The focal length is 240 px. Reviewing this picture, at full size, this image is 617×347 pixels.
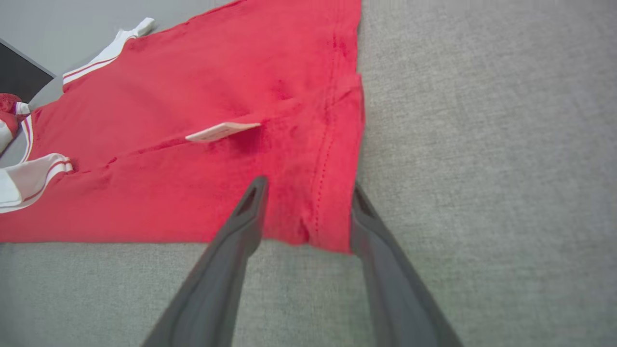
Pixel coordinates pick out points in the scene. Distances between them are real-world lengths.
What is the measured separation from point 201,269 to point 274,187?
0.214 ft

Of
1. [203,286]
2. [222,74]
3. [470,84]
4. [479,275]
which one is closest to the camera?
[203,286]

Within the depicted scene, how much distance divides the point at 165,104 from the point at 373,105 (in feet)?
0.563

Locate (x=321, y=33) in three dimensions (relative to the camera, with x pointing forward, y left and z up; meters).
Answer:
(0.169, -0.010, 0.098)

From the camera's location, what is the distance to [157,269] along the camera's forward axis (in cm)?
14.4

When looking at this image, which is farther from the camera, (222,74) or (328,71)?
(222,74)

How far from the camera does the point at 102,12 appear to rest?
2.172 ft

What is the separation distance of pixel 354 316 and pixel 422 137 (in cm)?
8.9

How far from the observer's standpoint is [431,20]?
0.472 ft

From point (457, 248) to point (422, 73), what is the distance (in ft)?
0.306

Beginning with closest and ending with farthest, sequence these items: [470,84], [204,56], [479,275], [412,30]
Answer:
1. [479,275]
2. [470,84]
3. [412,30]
4. [204,56]

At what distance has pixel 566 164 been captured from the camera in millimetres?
92

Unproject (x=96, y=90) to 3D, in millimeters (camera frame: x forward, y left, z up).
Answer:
(271, 251, 94)

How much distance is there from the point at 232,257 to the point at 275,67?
0.461 ft

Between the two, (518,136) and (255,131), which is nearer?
(518,136)

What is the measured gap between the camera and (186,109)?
18.5 centimetres

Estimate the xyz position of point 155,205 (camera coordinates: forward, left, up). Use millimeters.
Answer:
(161, 105, -25)

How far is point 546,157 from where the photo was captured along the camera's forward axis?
9.5 cm

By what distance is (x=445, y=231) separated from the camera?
0.099 m

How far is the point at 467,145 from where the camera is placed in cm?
10.8

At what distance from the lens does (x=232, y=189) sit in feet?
0.469

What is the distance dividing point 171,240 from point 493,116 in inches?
7.62
